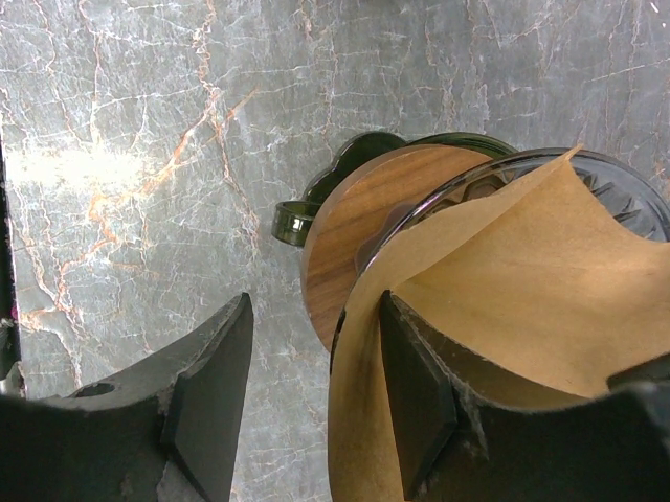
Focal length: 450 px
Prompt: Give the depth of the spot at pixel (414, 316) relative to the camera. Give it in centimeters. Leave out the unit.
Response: 12.0

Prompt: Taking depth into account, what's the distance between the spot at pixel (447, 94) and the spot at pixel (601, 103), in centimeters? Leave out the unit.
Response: 10.4

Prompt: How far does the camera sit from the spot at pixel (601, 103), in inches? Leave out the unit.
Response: 11.1

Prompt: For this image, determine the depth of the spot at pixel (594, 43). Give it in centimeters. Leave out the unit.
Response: 26.9

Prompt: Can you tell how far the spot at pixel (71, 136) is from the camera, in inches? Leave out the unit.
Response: 8.4

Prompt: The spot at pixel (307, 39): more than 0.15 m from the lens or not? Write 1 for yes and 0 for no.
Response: 1

